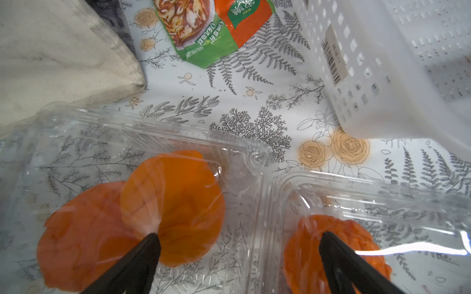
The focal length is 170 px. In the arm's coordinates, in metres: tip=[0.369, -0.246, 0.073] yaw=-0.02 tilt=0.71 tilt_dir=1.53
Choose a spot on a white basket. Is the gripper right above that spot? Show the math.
White basket: at (403, 94)
Going straight down, the gripper lands at: (237, 220)
Error right in the image: about 0.070 m
Error up in the image: about 0.062 m
Image right, in the arm's axes = (cos(yaw), sin(yaw)) = (cos(-0.02), sin(-0.02)) = (1.000, -0.020)
Image up, in the arm's axes = (-sin(yaw), cos(yaw)) = (0.020, 1.000)
Move = error right * image right + error up * image up = 0.070 * (1.000, -0.020) + 0.062 * (0.020, 1.000) = (0.071, 0.061) m
Goal = tip + move = (0.369, -0.246) + (0.071, 0.061) = (0.440, -0.185) m
Distance to move = sqrt(0.071^2 + 0.061^2) = 0.094 m
Lined up (within 0.02 m)? 0.094 >= 0.02, so no
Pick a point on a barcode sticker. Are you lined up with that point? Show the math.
Barcode sticker: at (334, 58)
Going straight down, the gripper lands at: (237, 220)
Error right in the image: about 0.081 m
Error up in the image: about 0.123 m
Image right, in the arm's axes = (cos(yaw), sin(yaw)) = (cos(-0.02), sin(-0.02)) = (1.000, -0.020)
Image up, in the arm's axes = (-sin(yaw), cos(yaw)) = (0.020, 1.000)
Move = error right * image right + error up * image up = 0.081 * (1.000, -0.020) + 0.123 * (0.020, 1.000) = (0.083, 0.121) m
Goal = tip + move = (0.369, -0.246) + (0.083, 0.121) = (0.452, -0.125) m
Distance to move = sqrt(0.083^2 + 0.121^2) = 0.147 m
Lined up (within 0.02 m)? 0.147 >= 0.02, so no
